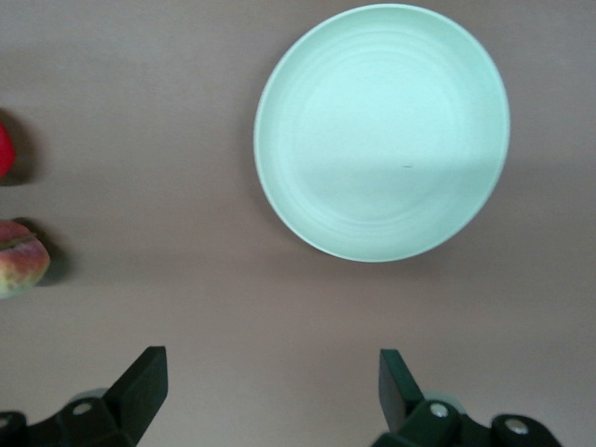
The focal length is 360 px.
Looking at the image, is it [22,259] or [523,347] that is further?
[523,347]

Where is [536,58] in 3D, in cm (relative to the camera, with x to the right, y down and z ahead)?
(21.4, -15.1, 32.3)

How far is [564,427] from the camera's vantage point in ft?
1.470

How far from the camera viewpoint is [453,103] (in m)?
0.329

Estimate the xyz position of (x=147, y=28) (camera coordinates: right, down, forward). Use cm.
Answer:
(-13.7, -17.6, 32.0)

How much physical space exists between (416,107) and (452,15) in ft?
0.269

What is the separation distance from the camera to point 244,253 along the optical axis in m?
0.384

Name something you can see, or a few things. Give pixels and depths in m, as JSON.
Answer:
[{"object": "green plate", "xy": [382, 130], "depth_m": 0.340}, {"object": "peach", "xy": [20, 257], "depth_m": 0.344}]

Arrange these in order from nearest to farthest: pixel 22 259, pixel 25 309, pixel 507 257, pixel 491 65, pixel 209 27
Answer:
1. pixel 491 65
2. pixel 209 27
3. pixel 22 259
4. pixel 507 257
5. pixel 25 309

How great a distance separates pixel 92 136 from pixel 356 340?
0.352 meters

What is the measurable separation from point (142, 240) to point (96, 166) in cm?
8.7

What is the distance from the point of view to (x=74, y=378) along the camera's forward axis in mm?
436

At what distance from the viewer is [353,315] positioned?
404mm

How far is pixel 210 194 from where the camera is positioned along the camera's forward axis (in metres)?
0.365

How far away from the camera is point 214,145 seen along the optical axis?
1.148ft

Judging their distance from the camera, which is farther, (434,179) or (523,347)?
(523,347)

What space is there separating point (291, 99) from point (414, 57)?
0.115m

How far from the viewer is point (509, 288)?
391 mm
